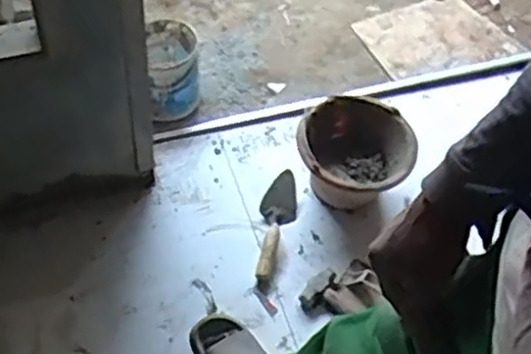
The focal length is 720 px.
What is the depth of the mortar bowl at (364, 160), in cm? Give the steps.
Edge pixels: (297, 149), (418, 149)
True size ≈ 28.5 cm
Size in pixels = 418 − 297 = 121 px
Distance = focal length × true size ÷ size in pixels = 720 × 28.5 ÷ 121 = 169.6 cm
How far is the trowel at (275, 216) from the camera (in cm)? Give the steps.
Edge pixels: (276, 177), (269, 288)
True size ≈ 25.2 cm
Size in pixels = √((276 − 269)² + (288 − 177)²) = 111 px
Distance = focal length × true size ÷ size in pixels = 720 × 25.2 ÷ 111 = 163.5 cm
